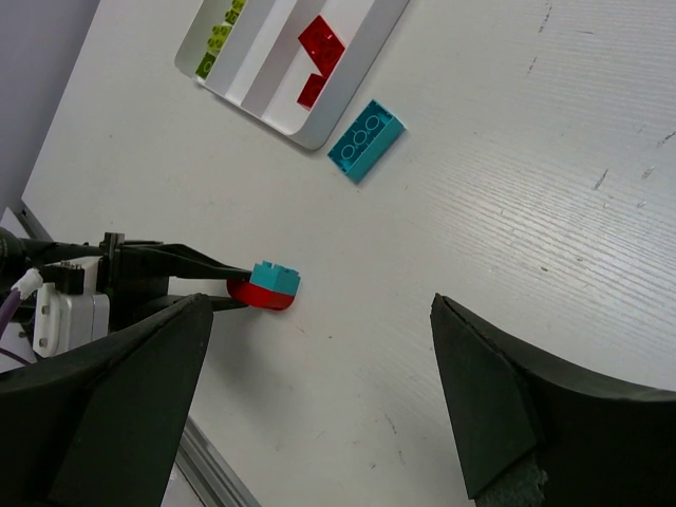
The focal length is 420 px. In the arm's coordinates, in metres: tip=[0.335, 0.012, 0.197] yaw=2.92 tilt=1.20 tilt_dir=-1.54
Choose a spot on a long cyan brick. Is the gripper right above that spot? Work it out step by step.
Long cyan brick: at (367, 139)
Where the gripper would land: (464, 335)
Gap right in the picture ≈ -0.066 m
Gap up in the picture ≈ 0.166 m
Picture right, in the arm's axes = (cos(yaw), sin(yaw)) = (cos(2.92), sin(2.92)) = (-0.976, 0.220)
Picture up, in the arm's axes = (-sin(yaw), cos(yaw)) = (-0.220, -0.976)
Move = gap right × picture right + gap up × picture up = -0.066 × (-0.976, 0.220) + 0.166 × (-0.220, -0.976) = (0.028, -0.177) m
New position = tip + move = (0.335, 0.012) + (0.028, -0.177) = (0.363, -0.165) m
Distance to move = √(0.028² + (-0.177)²) = 0.179 m
Lined up (within 0.02 m)? 0.179 ≥ 0.02, so no
